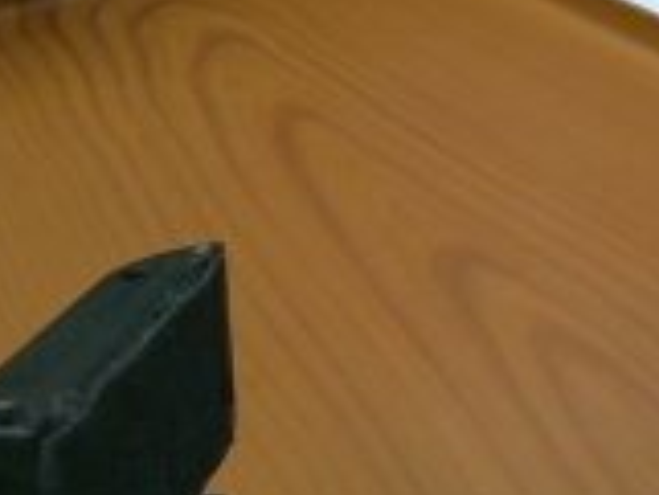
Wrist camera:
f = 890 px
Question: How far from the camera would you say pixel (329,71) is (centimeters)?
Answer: Approximately 32.7 centimeters.

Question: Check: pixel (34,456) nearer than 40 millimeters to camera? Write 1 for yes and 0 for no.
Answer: 0

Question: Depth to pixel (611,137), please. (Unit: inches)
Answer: Approximately 10.5 inches.

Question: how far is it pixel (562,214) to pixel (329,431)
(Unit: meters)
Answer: Approximately 0.091 meters.

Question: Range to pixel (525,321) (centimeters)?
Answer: Approximately 21.6 centimeters.

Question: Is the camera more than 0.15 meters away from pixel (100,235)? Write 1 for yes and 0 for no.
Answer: 1

